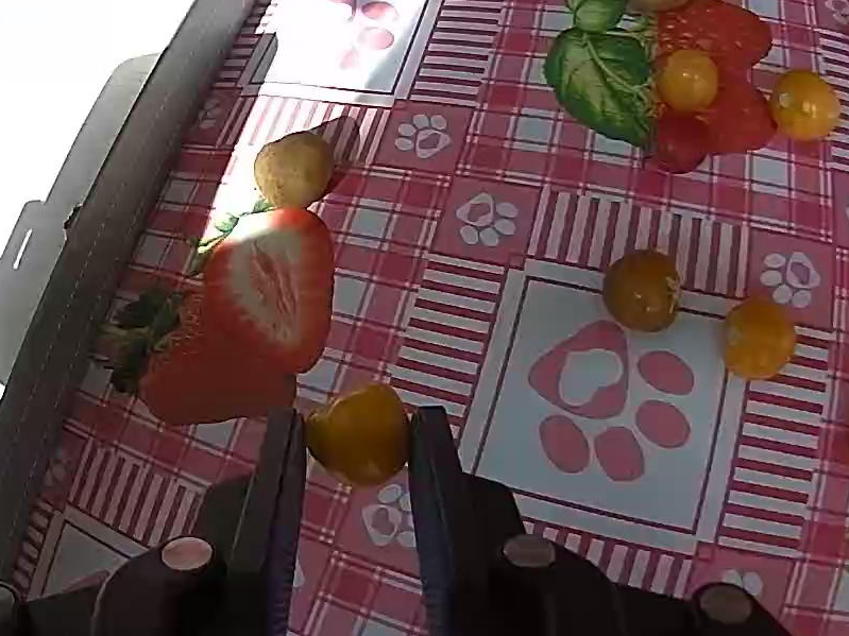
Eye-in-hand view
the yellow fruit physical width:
19 mm
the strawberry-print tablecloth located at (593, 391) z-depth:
169 mm
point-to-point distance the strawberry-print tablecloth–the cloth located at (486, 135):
93 mm
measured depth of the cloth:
214 mm
